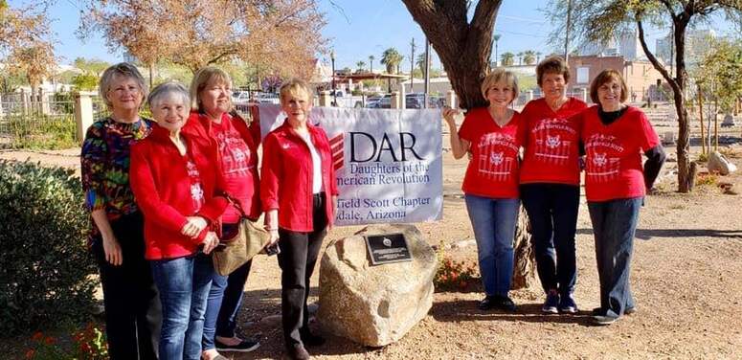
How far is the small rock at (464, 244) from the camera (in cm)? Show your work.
Edges: (450, 246), (475, 241)
True span ≈ 29.3 cm
Span in pixels = √((475 - 450)² + (246 - 241)²) = 25 px
Focal length ≈ 600 px
Depth = focal length · true span / span in pixels = 600 · 29.3 / 25 = 703.2 cm
